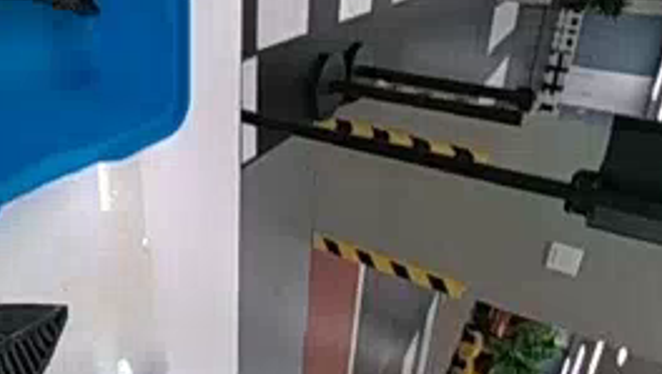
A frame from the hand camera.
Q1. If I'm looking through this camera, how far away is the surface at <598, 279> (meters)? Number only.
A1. 2.39

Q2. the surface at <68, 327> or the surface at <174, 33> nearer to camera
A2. surface at <174, 33>

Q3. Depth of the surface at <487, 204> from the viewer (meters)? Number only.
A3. 2.47

